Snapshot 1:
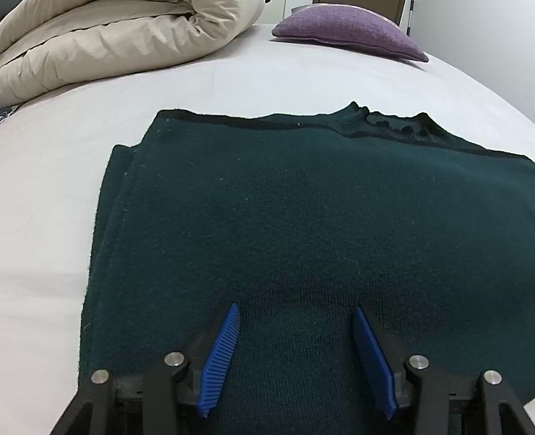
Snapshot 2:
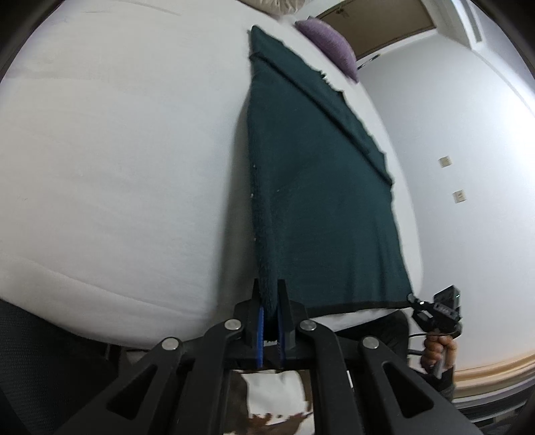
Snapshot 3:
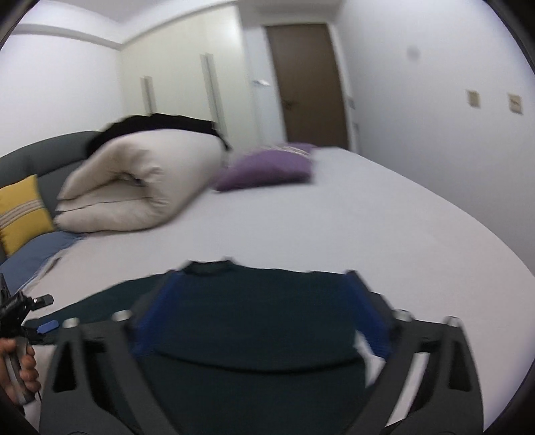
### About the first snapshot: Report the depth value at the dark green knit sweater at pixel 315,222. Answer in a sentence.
The distance between the lens and the dark green knit sweater at pixel 315,222 is 13.3 centimetres.

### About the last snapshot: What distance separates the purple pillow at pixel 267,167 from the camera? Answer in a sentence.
The depth of the purple pillow at pixel 267,167 is 87.6 centimetres.

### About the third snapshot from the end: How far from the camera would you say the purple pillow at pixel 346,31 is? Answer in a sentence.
The purple pillow at pixel 346,31 sits 55.0 centimetres from the camera.

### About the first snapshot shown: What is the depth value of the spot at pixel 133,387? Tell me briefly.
The depth of the spot at pixel 133,387 is 6.3 centimetres.

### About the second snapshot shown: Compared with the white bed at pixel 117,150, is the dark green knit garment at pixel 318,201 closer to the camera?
no

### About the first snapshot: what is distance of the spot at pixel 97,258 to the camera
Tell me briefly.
The spot at pixel 97,258 sits 11.8 centimetres from the camera.

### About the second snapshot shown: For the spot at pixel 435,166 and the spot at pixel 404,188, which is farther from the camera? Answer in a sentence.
From the camera's viewpoint, the farther of the spot at pixel 435,166 and the spot at pixel 404,188 is the spot at pixel 435,166.

